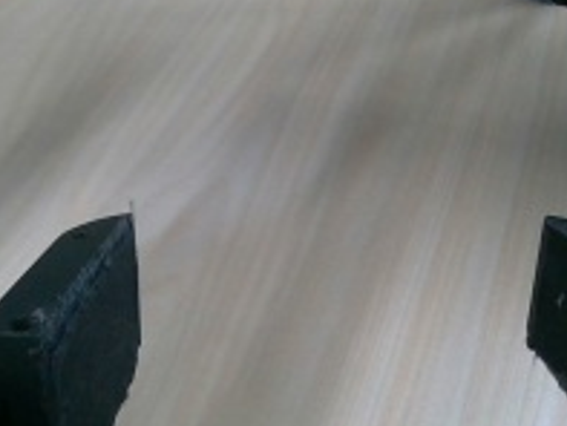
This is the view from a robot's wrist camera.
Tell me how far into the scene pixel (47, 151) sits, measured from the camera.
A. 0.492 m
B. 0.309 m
B
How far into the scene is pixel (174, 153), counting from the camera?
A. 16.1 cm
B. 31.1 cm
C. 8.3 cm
B
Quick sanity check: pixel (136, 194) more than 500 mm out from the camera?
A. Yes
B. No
B
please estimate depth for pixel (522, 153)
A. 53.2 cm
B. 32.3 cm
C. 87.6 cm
B
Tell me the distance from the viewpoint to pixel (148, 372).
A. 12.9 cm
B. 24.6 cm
B
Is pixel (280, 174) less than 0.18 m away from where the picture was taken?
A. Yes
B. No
B
